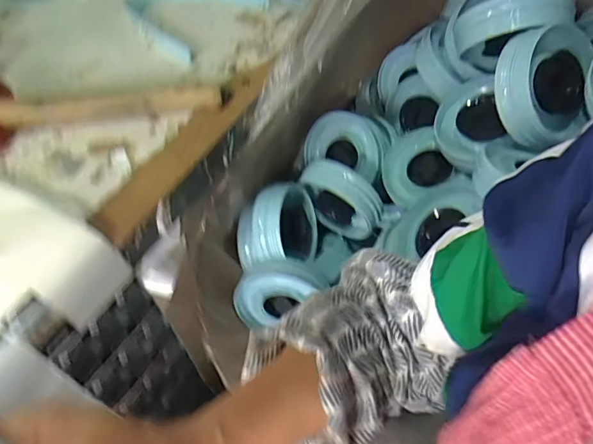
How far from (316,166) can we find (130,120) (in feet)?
0.845

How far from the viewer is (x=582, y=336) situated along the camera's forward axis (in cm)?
17.1

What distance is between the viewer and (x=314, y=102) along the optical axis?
2.834 ft

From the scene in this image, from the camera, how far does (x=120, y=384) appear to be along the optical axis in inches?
17.28

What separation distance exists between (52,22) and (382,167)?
1.843ft

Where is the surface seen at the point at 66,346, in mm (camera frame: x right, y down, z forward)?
(-193, 105, 371)

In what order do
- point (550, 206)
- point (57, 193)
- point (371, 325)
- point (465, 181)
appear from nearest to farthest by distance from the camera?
point (550, 206) < point (371, 325) < point (57, 193) < point (465, 181)

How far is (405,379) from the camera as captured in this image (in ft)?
1.005

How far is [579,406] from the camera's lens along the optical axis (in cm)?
16.6

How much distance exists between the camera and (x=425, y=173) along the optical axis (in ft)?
2.130

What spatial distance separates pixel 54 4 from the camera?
713mm

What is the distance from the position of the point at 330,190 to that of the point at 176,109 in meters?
0.237

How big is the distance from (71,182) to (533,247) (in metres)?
0.419

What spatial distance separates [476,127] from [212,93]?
354mm

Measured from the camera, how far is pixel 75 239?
0.386 meters

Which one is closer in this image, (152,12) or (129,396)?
(129,396)

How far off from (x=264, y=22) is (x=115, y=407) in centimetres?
52.1

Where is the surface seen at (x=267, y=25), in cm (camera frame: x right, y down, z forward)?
(-4.1, -27.9, 62.6)

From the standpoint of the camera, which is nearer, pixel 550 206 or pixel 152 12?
pixel 550 206

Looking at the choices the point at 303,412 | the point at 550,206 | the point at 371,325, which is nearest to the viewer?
the point at 550,206

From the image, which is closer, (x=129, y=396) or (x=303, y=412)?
(x=303, y=412)

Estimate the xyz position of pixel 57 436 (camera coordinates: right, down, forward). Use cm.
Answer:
(-10.2, 9.2, 19.0)

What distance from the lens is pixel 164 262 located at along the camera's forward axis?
1.194 meters
